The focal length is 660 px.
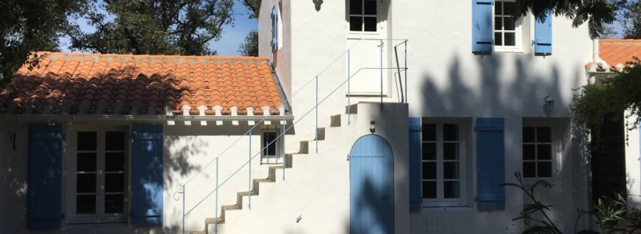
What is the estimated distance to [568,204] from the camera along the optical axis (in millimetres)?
12414

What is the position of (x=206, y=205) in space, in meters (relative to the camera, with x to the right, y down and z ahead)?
(-1.92, 1.48, 11.16)

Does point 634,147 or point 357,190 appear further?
point 634,147

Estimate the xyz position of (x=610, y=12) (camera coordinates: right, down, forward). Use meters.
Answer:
(3.27, -1.17, 7.48)

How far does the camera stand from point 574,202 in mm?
12398

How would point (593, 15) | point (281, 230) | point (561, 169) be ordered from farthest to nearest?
point (561, 169), point (281, 230), point (593, 15)

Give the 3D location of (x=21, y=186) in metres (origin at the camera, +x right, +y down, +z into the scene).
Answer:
(-4.76, 1.10, 10.59)

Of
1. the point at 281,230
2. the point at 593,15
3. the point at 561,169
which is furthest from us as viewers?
the point at 561,169

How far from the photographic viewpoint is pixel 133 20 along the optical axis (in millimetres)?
20984

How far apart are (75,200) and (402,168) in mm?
5427

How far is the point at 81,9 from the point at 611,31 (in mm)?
21432

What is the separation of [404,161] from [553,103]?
10.8 ft

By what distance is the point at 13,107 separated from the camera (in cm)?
1015

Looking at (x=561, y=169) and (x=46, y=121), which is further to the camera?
(x=561, y=169)

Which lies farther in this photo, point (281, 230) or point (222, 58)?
point (222, 58)

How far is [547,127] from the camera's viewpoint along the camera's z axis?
1274 cm

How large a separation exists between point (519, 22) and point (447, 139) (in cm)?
259

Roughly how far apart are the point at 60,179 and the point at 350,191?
183 inches

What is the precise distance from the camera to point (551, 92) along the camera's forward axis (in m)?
12.2

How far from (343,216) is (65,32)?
47.3 feet

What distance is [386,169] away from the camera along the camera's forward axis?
10.8m

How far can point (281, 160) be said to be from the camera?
11859mm

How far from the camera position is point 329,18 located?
11.7m
